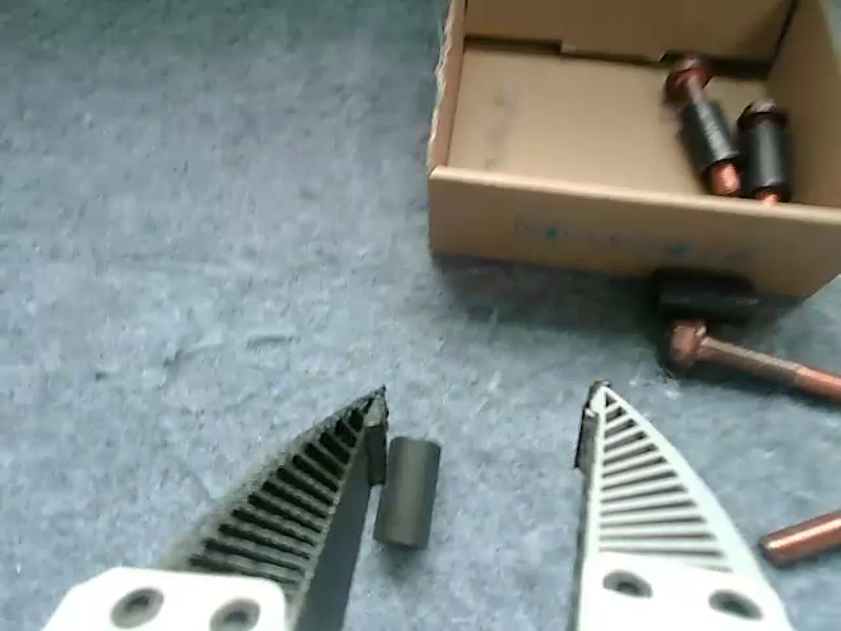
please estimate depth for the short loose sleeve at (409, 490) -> Depth: 18.8 centimeters.
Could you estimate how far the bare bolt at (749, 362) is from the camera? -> Somewhere near 21.0 centimeters.
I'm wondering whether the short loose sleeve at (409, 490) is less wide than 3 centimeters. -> Yes.
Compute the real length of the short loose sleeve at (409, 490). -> Probably 3.3 centimeters.
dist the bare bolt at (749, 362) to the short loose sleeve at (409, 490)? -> The distance is about 12.8 centimeters.
